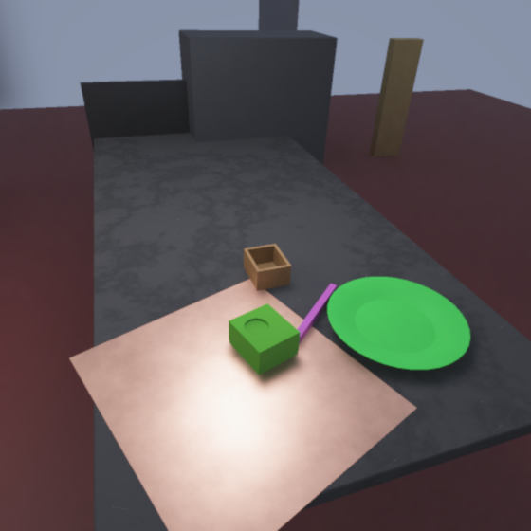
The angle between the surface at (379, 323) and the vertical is 90°.
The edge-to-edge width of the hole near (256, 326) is 4.2 centimetres.
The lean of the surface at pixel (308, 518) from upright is 90°.
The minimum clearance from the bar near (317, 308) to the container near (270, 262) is 8.0 centimetres.
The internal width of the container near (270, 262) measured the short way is 6.2 centimetres.
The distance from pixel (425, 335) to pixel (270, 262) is 36.2 centimetres.
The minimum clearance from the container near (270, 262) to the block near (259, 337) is 10.4 centimetres.
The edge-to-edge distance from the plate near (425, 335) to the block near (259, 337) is 7.5 centimetres.
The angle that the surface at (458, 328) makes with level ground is 22°.
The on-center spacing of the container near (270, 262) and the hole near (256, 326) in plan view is 22.1 centimetres.
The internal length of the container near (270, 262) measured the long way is 7.9 centimetres.
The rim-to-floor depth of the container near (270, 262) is 4.3 centimetres.
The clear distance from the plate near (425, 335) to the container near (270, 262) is 9.9 centimetres.
